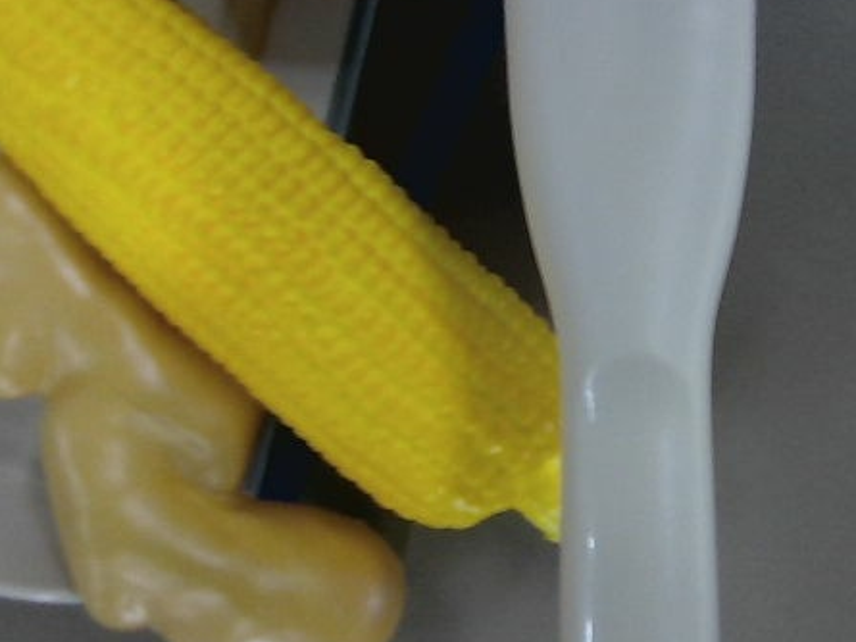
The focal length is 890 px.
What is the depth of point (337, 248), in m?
0.16
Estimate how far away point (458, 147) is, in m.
0.20
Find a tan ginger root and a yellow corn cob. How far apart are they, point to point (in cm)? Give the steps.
Tan ginger root: at (258, 589), depth ≈ 18.4 cm
Yellow corn cob: at (251, 223), depth ≈ 16.0 cm
Offset across the image ≈ 7.5 cm
Depth offset = 18.4 - 16.0 = 2.4 cm
Distance = sqrt(offset across the image^2 + depth offset^2) = sqrt(7.5^2 + 2.4^2) = 7.9 cm
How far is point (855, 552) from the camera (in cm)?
21.2
